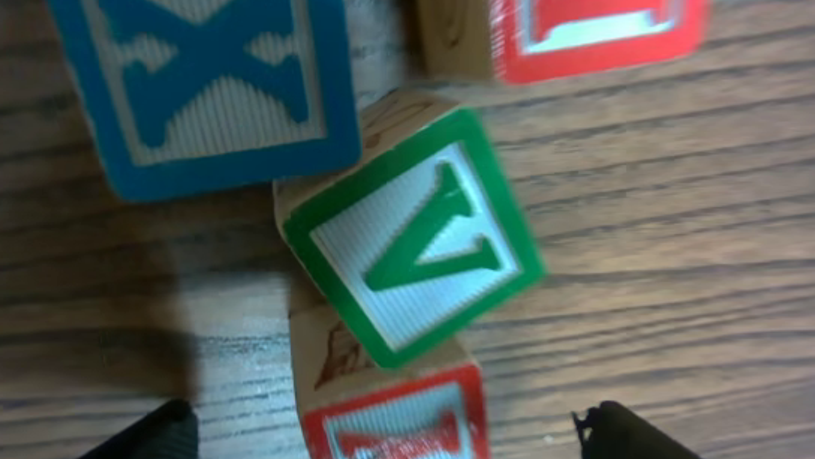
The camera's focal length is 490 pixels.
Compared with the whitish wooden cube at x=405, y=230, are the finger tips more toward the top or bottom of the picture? bottom
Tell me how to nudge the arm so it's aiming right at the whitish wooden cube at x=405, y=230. 0.3 cm right and 4.6 cm up
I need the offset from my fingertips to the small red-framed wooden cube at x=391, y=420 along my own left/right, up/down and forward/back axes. 0.2 cm right, 1.4 cm up and 1.3 cm back
